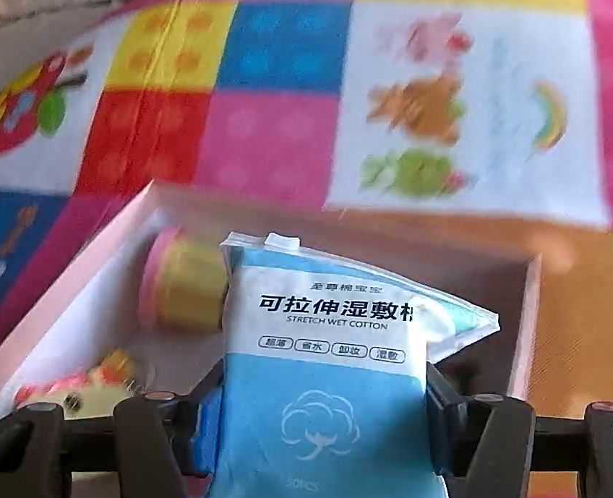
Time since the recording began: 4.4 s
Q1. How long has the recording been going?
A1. 4.4 s

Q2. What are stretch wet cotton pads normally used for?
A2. They are normally used for removing make-up or for applying lotion or toner to the skin.

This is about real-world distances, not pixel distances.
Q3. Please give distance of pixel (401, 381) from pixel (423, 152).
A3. ~28 cm

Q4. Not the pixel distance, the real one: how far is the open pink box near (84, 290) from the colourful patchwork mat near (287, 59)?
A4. roughly 25 cm

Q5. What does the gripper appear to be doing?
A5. Handling a packet over a box

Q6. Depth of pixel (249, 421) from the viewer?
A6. Looks like 11 cm.

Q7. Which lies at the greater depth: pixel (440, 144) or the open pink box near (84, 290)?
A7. I'd go with pixel (440, 144).

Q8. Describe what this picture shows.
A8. A gripper has a blue and white packet of cotton pads between its jaws, above an open box with a few other items in it, with a colourful patterned mat behind.

